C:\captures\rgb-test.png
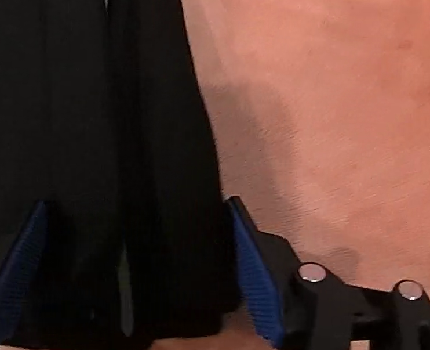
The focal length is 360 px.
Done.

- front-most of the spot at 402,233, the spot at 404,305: the spot at 404,305
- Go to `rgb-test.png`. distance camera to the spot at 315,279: 8.0 cm
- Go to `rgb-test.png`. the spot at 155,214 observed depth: 11.5 cm
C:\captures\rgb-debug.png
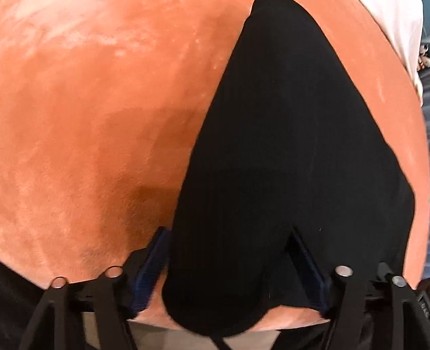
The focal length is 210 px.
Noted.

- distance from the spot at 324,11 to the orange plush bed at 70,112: 43.1 cm
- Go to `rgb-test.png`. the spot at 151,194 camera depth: 11.6 cm
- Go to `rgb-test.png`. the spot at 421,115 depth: 11.1 cm
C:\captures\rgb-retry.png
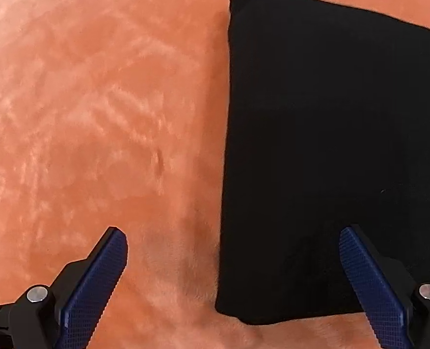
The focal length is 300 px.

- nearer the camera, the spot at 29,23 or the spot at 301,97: the spot at 301,97
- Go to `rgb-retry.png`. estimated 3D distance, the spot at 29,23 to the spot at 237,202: 32.0 cm
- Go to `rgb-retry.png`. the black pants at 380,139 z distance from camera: 17.7 cm
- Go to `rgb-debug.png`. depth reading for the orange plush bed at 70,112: 9.9 cm
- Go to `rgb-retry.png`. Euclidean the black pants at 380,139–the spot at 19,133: 28.3 cm
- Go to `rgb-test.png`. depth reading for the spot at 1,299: 6.7 cm
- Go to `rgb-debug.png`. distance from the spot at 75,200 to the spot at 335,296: 13.5 cm
